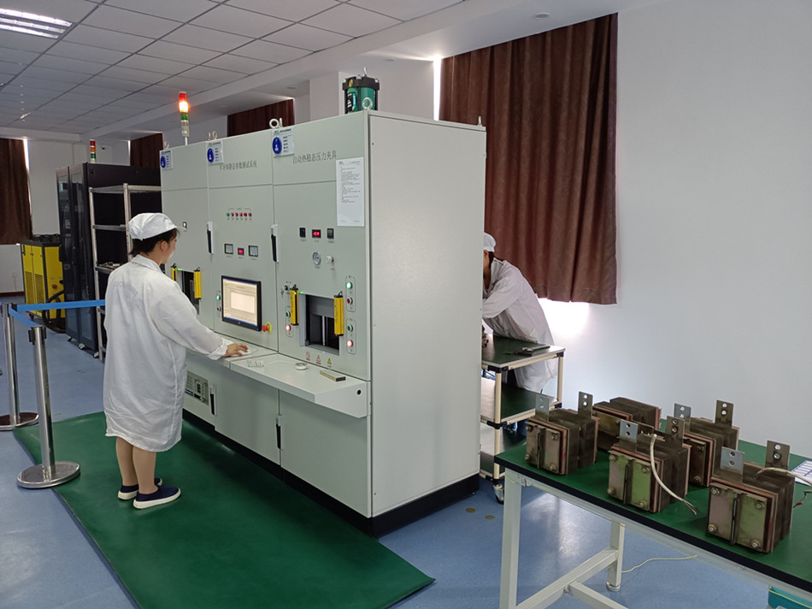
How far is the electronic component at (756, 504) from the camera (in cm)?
148.5
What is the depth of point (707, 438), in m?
1.745
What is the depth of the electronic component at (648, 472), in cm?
167.2
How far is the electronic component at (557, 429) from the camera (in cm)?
189.3
